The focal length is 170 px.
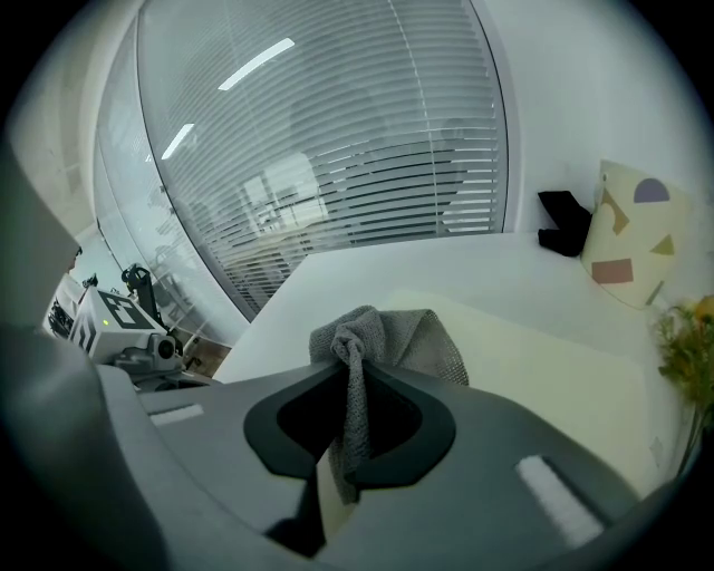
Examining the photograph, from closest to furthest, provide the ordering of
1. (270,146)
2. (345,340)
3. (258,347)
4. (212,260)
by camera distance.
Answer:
(345,340) → (258,347) → (270,146) → (212,260)

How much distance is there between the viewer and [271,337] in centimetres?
23.4

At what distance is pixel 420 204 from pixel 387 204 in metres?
0.076

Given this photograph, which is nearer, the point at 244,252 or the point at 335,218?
the point at 335,218

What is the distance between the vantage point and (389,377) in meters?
0.082

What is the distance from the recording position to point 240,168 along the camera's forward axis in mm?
365

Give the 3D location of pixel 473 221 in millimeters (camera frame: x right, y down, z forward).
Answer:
(278, -147, 346)

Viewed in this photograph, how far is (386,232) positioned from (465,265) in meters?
0.219

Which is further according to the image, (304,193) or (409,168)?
(304,193)

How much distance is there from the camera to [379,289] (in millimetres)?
267

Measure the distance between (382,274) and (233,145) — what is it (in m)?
0.527

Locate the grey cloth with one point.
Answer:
(391, 336)

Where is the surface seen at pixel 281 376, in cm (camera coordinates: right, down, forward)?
(-4.0, 5.0, 7.8)

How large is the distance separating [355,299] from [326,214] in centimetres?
27.0

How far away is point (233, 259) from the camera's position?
0.608m

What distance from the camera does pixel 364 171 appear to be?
0.337 metres

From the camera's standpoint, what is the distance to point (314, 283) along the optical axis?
1.068 feet

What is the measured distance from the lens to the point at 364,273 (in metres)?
0.314
